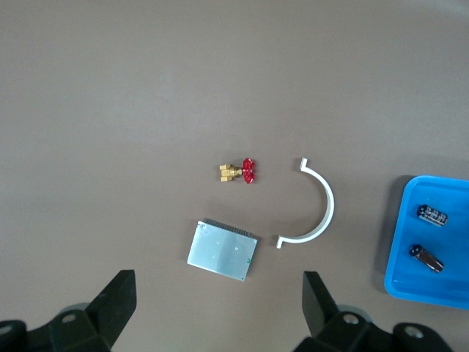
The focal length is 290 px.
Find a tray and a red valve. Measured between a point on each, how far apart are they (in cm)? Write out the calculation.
Tray: at (409, 280), depth ≈ 61.2 cm
Red valve: at (248, 164), depth ≈ 56.9 cm
Difference across the image ≈ 43.1 cm
Depth difference = 61.2 - 56.9 = 4.3 cm
Total distance = √(difference across the image² + depth difference²) = √(43.1² + 4.3²) = 43.3 cm
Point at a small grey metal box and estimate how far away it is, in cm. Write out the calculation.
Location: (222, 249)
Opposite edges: (194, 239), (251, 258)
Size in pixels = √((251 - 194)² + (258 - 239)²) = 60 px
True size ≈ 12.8 cm
Depth = focal length × true size / size in pixels = 290 × 12.8 / 60 = 61.9 cm
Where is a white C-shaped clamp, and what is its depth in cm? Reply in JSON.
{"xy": [313, 234], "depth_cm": 59.4}
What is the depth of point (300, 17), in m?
0.56
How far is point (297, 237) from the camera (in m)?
0.61
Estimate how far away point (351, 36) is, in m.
0.56
